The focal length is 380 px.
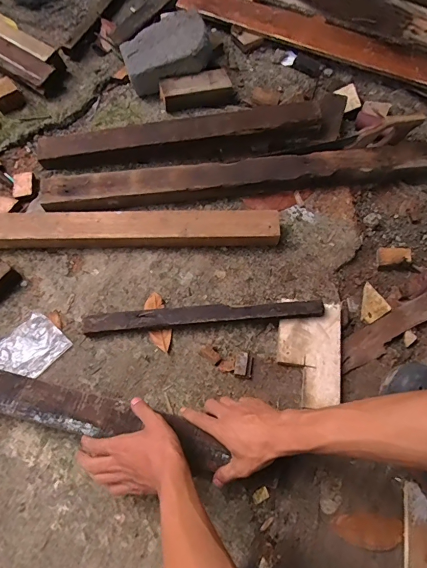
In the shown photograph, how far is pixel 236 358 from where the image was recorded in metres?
0.622

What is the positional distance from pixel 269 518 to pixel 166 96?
2.655 ft

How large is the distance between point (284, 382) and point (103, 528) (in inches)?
13.32

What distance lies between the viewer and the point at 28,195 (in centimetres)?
77.9

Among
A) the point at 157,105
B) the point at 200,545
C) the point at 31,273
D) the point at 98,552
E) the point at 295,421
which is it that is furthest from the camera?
the point at 157,105

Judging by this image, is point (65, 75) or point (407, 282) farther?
point (65, 75)

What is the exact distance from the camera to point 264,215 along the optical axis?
2.251ft

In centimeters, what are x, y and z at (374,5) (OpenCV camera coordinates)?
(36.1, -62.6, 84.2)

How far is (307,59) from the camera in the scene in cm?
89.3

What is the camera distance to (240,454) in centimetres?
48.0

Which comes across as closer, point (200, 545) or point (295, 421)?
point (200, 545)

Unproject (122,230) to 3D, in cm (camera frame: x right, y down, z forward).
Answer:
(-16.4, -9.7, 67.8)

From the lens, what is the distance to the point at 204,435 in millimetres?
539

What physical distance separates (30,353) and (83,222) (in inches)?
9.69

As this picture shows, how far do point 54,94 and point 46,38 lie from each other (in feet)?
0.695

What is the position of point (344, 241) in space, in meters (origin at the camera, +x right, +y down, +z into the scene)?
(0.250, -0.081, 0.715)

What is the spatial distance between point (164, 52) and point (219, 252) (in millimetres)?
460

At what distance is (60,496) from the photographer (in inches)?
21.44

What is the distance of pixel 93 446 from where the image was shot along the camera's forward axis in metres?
0.512

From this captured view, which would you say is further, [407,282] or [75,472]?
[407,282]

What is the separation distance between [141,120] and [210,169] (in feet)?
0.740

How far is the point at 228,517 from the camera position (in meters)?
0.536

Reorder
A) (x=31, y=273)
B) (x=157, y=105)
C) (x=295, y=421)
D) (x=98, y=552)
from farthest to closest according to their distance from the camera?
(x=157, y=105), (x=31, y=273), (x=98, y=552), (x=295, y=421)
